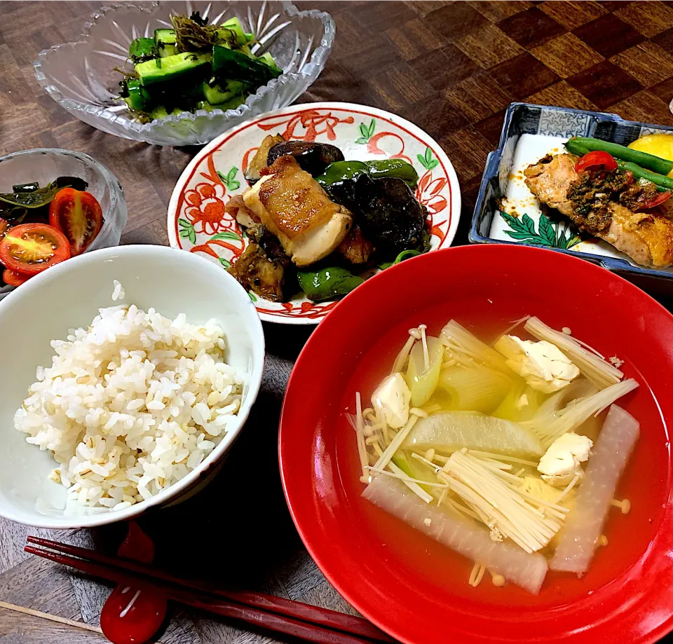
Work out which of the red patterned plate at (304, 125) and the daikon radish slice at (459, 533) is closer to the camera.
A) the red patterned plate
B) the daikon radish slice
B

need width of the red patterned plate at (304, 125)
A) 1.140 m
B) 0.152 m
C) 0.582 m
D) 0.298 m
B

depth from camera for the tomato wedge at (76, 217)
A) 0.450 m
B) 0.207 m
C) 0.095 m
A

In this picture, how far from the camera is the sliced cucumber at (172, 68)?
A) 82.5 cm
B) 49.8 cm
B

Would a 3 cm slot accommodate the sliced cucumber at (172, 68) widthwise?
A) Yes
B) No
A

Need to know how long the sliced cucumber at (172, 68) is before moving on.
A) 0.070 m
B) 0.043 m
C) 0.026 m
B

